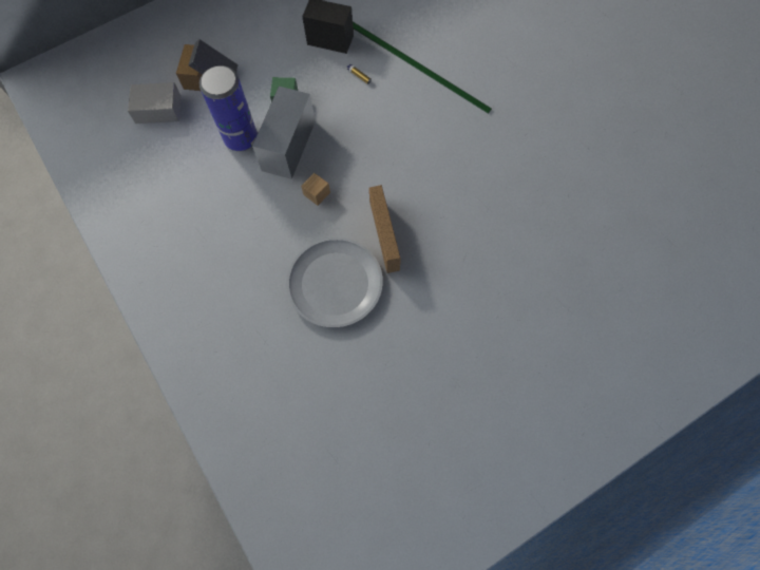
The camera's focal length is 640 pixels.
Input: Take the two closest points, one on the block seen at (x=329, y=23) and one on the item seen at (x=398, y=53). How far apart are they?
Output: about 9 millimetres
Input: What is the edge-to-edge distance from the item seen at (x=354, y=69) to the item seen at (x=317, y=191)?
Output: about 187 millimetres
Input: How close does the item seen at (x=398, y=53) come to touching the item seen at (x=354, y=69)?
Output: about 60 millimetres
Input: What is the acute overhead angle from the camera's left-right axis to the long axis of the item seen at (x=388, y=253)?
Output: about 78°
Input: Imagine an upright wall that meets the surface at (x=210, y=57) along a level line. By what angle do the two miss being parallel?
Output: about 44°
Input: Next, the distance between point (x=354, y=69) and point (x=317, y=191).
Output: about 232 millimetres
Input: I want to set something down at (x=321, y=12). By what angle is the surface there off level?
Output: about 0°
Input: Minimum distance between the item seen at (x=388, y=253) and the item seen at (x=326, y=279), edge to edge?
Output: about 7 millimetres
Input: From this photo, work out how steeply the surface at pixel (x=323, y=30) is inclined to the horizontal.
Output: about 90°
